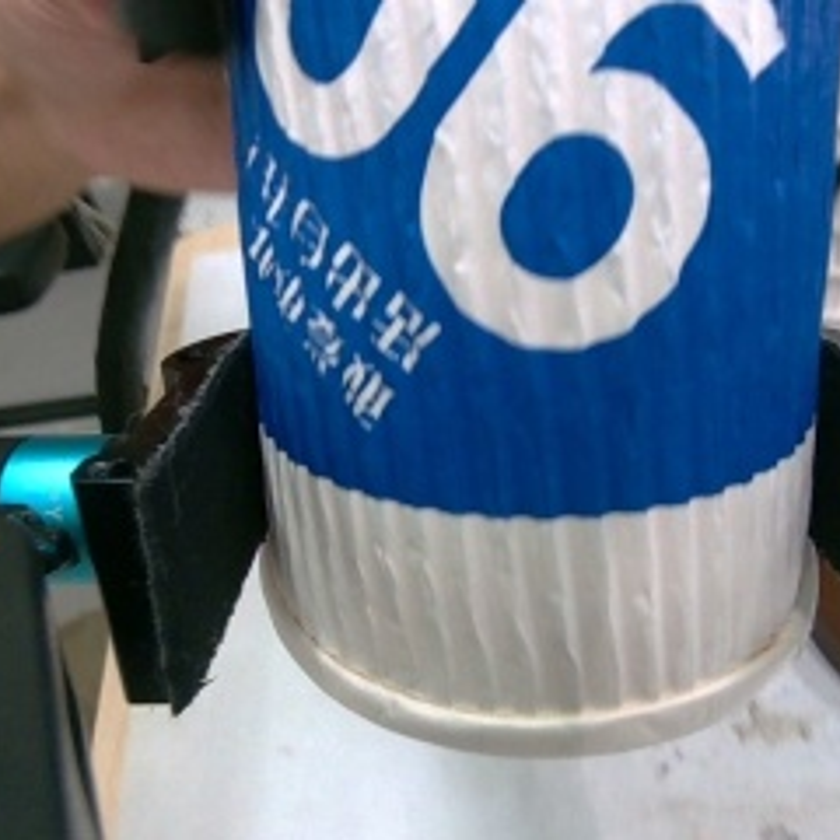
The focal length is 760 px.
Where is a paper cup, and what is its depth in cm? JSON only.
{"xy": [537, 166], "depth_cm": 6.7}
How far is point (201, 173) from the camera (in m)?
0.199
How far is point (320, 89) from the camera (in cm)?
6.9
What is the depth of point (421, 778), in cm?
20.4
